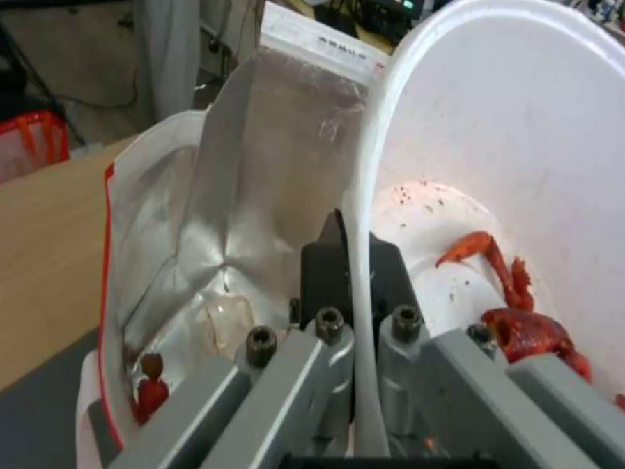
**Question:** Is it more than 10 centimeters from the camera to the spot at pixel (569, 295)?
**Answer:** yep

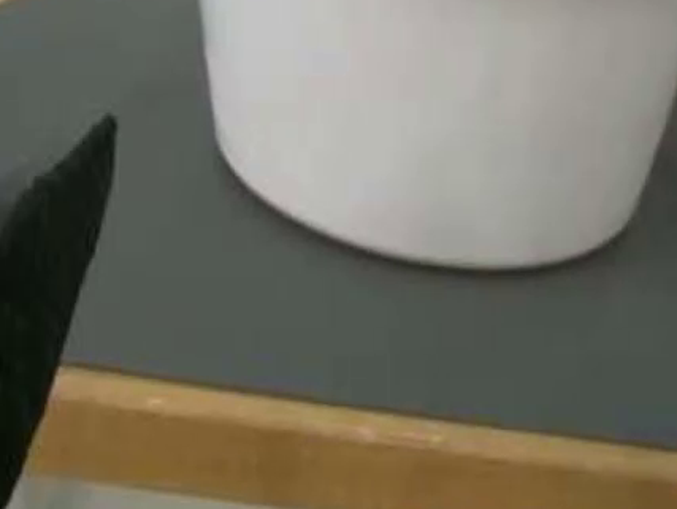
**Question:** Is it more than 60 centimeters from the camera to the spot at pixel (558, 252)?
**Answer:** nope

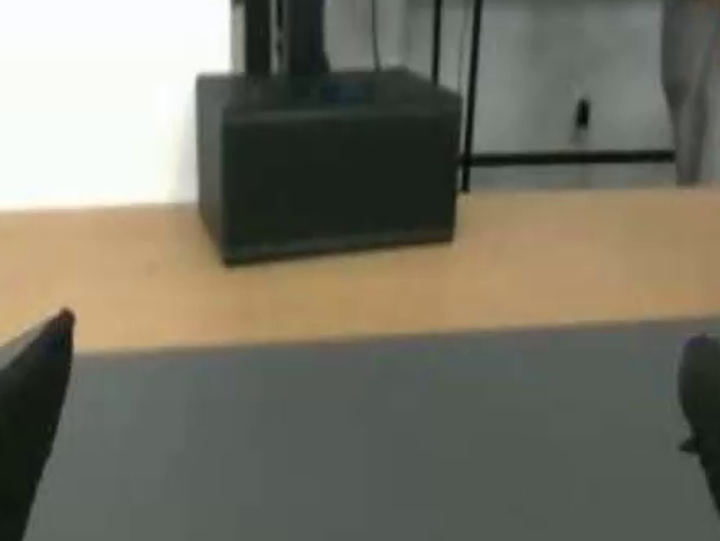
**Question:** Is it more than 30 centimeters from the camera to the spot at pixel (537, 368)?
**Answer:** yep

